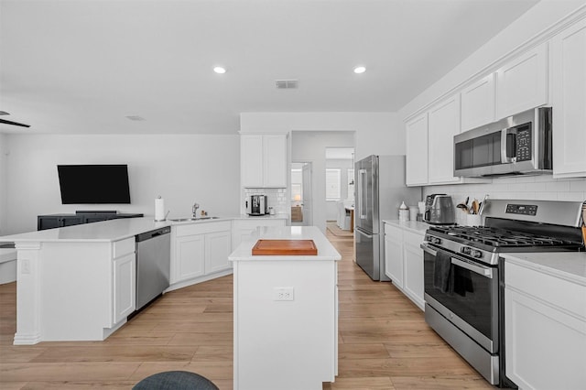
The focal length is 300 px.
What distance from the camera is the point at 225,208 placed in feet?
22.3

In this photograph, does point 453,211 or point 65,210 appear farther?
point 65,210

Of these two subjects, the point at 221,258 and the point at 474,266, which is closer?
the point at 474,266

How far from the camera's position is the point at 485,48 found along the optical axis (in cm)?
283

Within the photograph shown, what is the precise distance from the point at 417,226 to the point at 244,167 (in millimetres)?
2822

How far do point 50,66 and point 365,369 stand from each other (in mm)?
4226

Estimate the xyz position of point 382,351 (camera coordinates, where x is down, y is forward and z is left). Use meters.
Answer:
(1.23, 2.38, -0.70)

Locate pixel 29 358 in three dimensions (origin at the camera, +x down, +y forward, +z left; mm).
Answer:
(1260, 2328, 2030)

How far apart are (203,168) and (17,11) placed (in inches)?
179

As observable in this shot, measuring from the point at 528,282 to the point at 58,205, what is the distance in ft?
26.8

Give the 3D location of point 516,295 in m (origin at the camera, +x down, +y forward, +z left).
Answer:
(0.58, 1.74, -1.29)

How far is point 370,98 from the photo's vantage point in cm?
434

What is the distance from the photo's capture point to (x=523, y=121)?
2035 mm

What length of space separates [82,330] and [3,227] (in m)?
5.98

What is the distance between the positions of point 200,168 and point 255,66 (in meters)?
3.97

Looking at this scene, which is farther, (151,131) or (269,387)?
(151,131)

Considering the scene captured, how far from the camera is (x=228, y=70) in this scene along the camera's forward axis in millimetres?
3361

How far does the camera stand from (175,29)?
8.28 ft

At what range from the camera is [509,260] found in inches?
70.7

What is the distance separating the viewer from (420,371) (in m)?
2.12

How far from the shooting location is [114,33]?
8.48 ft

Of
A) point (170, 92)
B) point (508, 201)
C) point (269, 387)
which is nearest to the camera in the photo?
point (269, 387)

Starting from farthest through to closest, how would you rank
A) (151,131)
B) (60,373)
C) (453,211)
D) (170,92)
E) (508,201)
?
1. (151,131)
2. (170,92)
3. (453,211)
4. (508,201)
5. (60,373)
